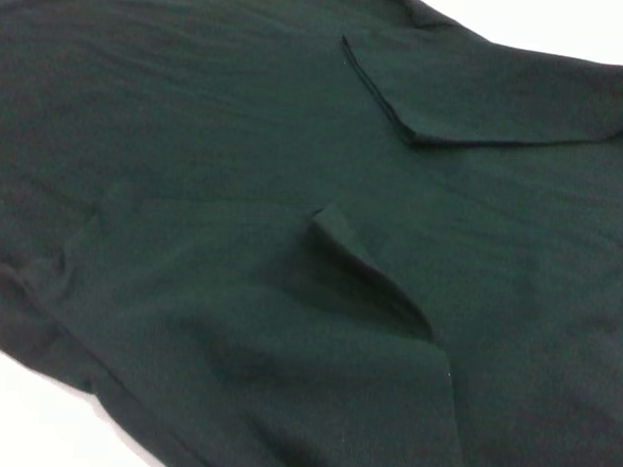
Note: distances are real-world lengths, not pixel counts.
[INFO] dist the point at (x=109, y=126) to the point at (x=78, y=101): 3.3 cm
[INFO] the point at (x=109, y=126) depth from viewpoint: 40.9 cm
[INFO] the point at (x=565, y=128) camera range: 45.6 cm
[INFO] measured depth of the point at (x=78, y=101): 42.2 cm
